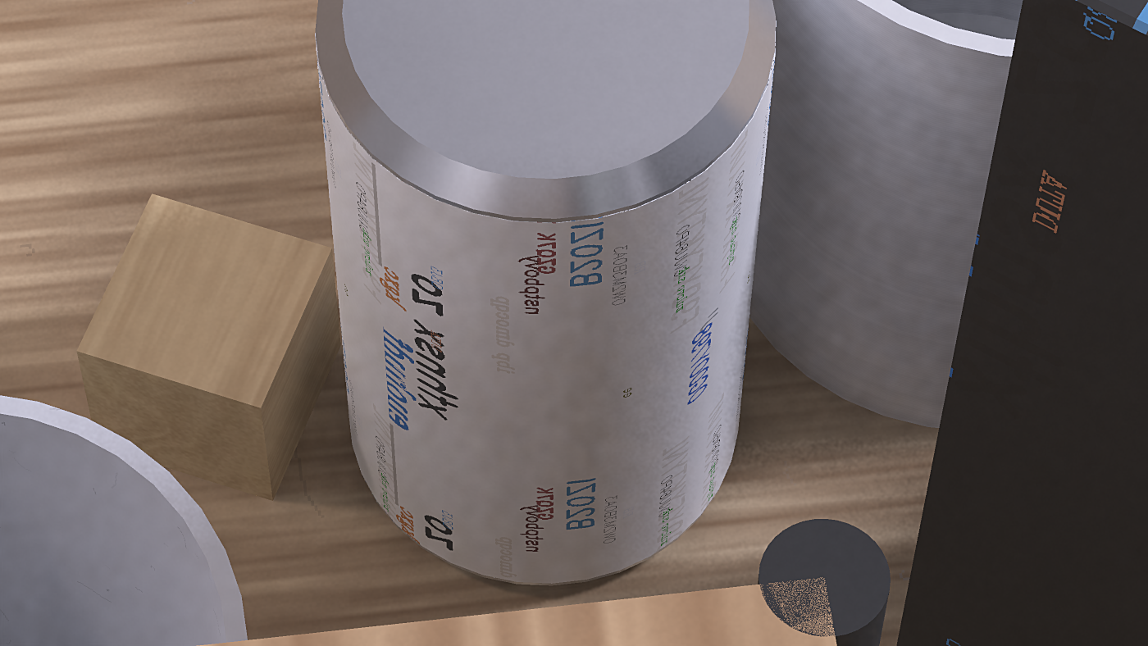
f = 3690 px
Q: whether the block seen at (212, 344) is farther from the viewer than the surface at (991, 367)
Reply YES or NO.
A: YES.
Q: whether the surface at (1081, 52) is farther from the viewer than the can seen at (544, 266)
Reply YES or NO.
A: NO.
Q: whether the surface at (526, 416) is farther from the viewer than the surface at (1039, 114)
Reply YES or NO.
A: YES.
Q: whether the surface at (697, 147) is farther from the viewer than the surface at (1, 329)
Reply YES or NO.
A: NO.
Q: Camera distance of the surface at (786, 88)? Write numbers in words.
A: Fifty-seven centimetres.
